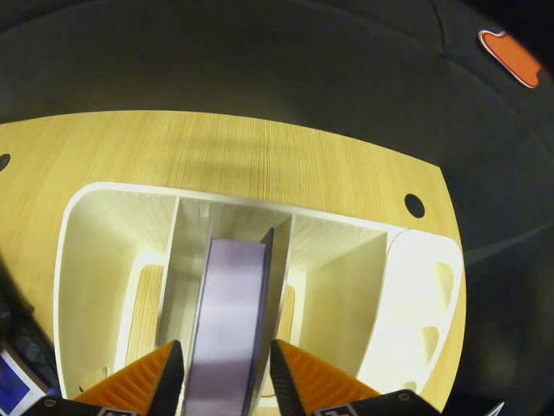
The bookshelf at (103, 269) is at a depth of 20.5 centimeters.
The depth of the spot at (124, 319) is 24.9 centimeters.
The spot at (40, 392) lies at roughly 13.2 centimeters from the camera.
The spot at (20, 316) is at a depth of 18.5 centimeters.
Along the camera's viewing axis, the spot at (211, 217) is 18.6 centimeters out.
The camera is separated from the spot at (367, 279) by 20.6 centimeters.
